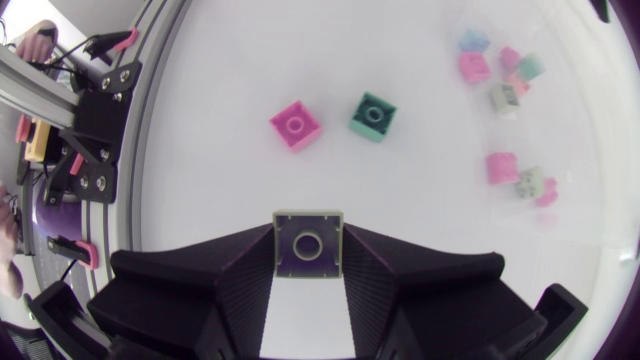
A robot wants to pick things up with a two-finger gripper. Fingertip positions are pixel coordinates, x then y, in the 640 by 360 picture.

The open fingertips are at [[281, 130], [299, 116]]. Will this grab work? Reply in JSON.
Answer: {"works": false, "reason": "too_narrow"}

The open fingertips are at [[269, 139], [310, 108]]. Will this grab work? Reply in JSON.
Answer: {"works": true}

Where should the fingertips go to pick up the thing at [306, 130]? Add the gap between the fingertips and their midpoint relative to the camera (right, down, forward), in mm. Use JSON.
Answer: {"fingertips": [[271, 149], [321, 113]], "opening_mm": 55, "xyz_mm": [-12, -33, 196]}

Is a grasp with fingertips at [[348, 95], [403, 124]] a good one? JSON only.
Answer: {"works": true}

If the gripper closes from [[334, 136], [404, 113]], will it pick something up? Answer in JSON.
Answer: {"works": true}

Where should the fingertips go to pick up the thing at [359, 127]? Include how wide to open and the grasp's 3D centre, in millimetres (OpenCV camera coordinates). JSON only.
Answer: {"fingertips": [[343, 107], [396, 135]], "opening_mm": 54, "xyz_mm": [53, -42, 196]}

